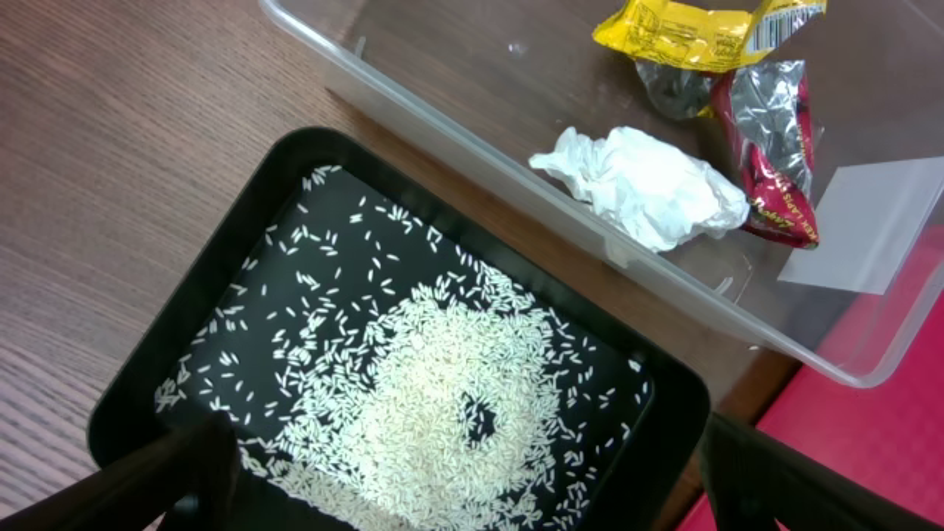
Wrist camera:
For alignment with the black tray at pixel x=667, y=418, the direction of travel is right.
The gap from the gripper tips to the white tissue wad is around eight inches.
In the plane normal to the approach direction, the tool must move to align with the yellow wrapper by four inches to the right and three inches up.
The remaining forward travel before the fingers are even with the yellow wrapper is eight inches.
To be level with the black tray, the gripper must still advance six inches.
